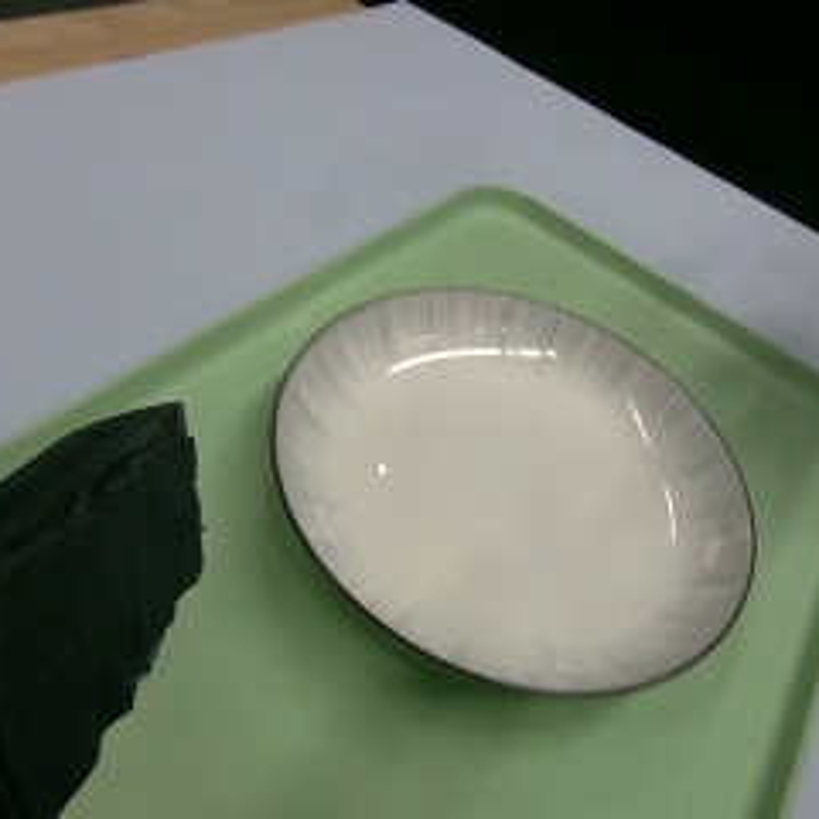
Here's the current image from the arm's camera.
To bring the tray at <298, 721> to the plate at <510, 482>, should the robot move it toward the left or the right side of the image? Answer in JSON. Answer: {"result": "right"}
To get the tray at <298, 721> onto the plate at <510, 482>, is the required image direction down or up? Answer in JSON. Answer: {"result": "up"}
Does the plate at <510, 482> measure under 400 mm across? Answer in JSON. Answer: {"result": true}
